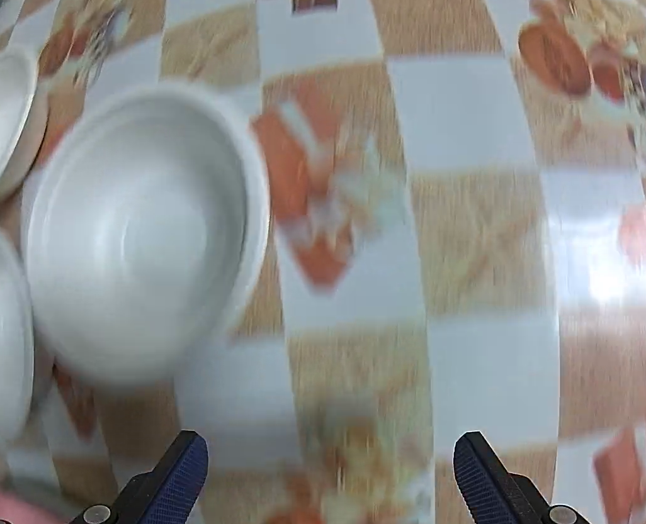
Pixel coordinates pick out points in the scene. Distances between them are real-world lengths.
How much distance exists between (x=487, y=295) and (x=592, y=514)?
6.42 inches

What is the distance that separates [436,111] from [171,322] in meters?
0.20

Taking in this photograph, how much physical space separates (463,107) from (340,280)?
0.401 ft

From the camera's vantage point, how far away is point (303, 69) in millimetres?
221

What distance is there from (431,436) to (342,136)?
0.567ft

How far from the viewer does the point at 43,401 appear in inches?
9.47

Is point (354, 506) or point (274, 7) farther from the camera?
point (274, 7)

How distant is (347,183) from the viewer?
21.0cm

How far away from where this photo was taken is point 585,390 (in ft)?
0.57

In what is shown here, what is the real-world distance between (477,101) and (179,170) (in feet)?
0.60

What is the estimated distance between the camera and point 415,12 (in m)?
0.21

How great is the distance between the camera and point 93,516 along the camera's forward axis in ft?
0.20

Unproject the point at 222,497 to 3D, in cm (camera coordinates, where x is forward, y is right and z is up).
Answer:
(20.8, -6.5, -14.7)

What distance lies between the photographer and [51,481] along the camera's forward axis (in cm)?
23.8

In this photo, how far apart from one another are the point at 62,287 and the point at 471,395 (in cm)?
25.6

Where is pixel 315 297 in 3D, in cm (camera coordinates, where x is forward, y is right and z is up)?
(20.7, -0.4, -1.9)

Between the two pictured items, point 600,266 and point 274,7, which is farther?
point 274,7

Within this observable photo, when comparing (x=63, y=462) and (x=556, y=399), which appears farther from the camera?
(x=63, y=462)

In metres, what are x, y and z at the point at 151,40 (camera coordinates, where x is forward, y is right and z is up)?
(0.248, -0.131, 0.180)

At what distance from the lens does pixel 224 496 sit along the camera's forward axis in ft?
0.68

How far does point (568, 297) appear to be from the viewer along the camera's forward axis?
0.595 feet
